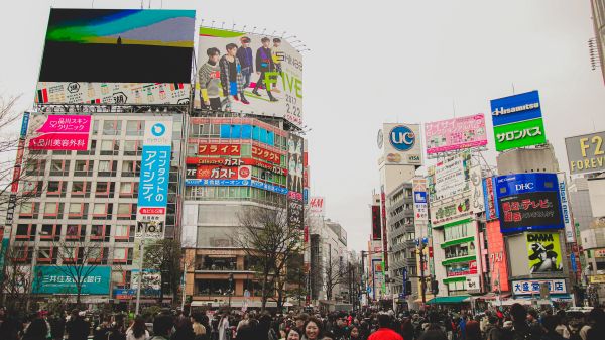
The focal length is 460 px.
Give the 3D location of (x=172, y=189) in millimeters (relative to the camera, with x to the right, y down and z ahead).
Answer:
(-16548, 2447, 59125)

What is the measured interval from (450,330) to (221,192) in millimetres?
44863

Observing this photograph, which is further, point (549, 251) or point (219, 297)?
point (219, 297)

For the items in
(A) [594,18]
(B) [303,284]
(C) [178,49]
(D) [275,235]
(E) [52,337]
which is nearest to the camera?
(E) [52,337]

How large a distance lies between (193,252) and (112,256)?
9.82m

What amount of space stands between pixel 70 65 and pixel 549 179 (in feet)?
199

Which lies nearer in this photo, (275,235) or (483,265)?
(275,235)

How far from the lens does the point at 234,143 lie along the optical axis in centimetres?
6122

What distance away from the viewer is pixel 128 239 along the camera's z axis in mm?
58031

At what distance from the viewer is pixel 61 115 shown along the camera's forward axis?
190ft

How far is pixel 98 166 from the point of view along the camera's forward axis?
6016 cm

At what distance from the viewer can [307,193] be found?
73.1 metres

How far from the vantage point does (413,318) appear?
23.8 m

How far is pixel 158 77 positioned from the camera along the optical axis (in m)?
61.8

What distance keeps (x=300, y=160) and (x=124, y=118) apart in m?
25.0

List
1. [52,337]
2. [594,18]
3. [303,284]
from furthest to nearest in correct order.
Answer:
1. [303,284]
2. [594,18]
3. [52,337]

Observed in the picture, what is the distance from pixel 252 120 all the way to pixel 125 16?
23.0 metres

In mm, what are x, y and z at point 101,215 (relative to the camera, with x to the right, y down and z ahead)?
(-25487, 5749, 58656)

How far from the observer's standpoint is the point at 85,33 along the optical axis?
6353cm

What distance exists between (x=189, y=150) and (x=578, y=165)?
4459 centimetres

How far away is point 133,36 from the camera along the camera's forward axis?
2491 inches

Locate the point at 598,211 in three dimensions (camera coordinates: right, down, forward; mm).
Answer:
(21495, 3003, 33625)

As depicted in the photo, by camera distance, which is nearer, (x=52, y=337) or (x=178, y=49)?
(x=52, y=337)
